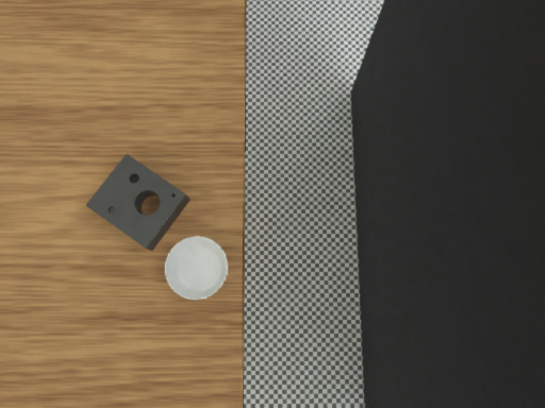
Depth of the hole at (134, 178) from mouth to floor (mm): 14 mm
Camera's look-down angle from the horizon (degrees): 78 degrees
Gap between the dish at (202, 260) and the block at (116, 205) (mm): 32 mm
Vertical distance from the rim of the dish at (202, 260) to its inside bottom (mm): 29 mm
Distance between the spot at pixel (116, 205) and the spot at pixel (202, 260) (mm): 161 mm
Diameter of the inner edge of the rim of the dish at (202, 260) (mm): 94 mm
